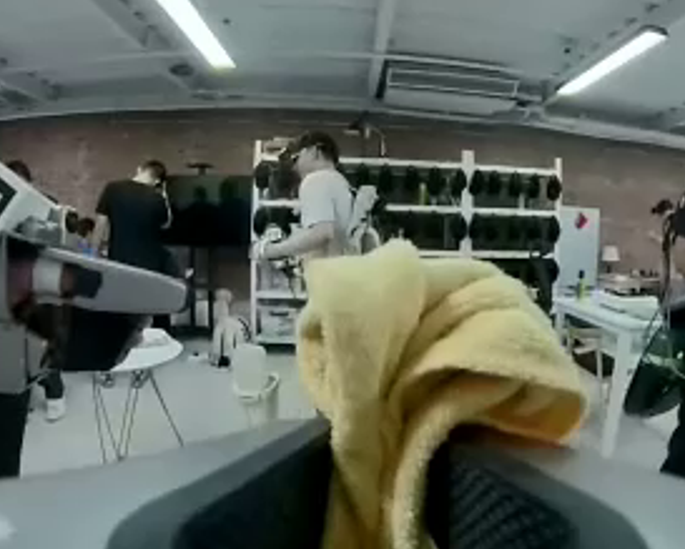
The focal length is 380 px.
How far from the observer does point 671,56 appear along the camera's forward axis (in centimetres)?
245.0

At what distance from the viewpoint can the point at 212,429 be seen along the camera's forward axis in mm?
2270

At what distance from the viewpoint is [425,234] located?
141.29 inches

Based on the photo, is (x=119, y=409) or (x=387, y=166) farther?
(x=387, y=166)

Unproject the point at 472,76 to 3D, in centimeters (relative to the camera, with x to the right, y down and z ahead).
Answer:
(124.8, -192.3, 321.3)

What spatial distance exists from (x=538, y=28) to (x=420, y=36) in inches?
40.45

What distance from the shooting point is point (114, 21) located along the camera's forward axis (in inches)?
91.36

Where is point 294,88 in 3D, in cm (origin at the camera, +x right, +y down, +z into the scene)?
(-58.1, -209.7, 399.5)

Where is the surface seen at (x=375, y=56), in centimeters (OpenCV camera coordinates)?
(24.9, -187.0, 290.8)

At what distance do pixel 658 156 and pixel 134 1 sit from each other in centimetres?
643.8

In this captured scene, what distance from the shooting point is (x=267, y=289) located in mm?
3621

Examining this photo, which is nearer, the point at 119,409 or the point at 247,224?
the point at 119,409

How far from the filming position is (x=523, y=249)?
3574 millimetres

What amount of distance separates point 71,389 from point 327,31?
3.521 metres

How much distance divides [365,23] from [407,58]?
1.594 ft

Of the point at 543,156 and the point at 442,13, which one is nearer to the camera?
the point at 442,13

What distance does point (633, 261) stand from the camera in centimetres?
426.1

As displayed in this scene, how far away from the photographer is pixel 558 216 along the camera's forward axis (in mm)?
3533

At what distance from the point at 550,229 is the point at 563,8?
2.159 metres

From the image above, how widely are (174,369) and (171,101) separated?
2897mm

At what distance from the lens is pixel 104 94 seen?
12.918 ft

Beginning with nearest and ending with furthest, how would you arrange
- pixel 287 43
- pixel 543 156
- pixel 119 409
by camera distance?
pixel 119 409 → pixel 287 43 → pixel 543 156

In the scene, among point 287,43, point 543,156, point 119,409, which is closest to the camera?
point 119,409
